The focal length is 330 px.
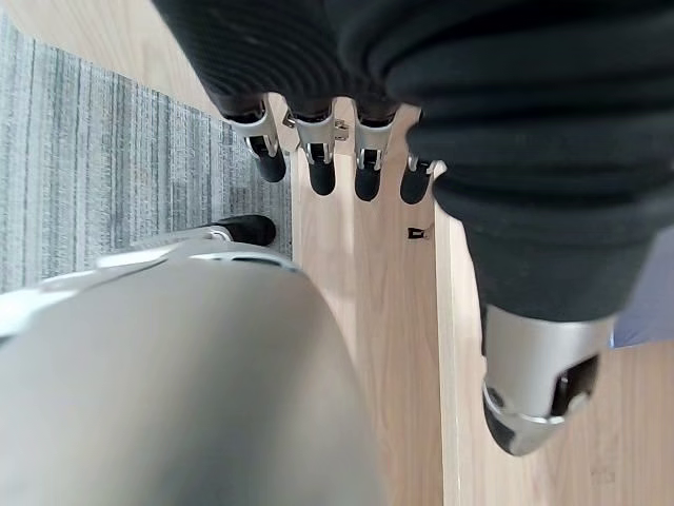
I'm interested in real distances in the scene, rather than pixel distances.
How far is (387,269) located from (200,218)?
35.6 centimetres

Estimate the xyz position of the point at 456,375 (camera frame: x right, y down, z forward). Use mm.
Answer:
(77, 71, 224)

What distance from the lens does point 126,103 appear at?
54.8 cm

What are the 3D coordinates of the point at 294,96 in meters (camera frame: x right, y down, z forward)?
(-0.013, -0.047, 0.088)

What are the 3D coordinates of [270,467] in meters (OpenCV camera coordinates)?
(-0.031, 0.084, 0.141)

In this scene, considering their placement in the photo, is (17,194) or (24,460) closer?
(24,460)

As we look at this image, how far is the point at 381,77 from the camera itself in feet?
0.212

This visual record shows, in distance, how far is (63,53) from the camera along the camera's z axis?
51.8cm

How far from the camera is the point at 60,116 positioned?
0.514 meters

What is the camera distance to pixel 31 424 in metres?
0.109

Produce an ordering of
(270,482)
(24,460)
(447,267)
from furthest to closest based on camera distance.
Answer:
(447,267)
(270,482)
(24,460)

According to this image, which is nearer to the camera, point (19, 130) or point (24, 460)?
point (24, 460)

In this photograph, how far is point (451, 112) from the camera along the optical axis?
55 mm

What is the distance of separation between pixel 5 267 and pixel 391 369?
2.106 feet

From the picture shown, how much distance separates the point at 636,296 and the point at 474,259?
0.276m

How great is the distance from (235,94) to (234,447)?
12.8cm

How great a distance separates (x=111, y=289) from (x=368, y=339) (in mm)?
489

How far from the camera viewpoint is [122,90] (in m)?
0.547

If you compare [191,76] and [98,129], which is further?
[98,129]

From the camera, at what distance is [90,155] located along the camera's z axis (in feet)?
1.728

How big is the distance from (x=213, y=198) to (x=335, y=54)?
58.1cm

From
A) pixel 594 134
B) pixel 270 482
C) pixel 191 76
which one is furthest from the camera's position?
pixel 191 76

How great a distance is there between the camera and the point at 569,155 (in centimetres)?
4.8
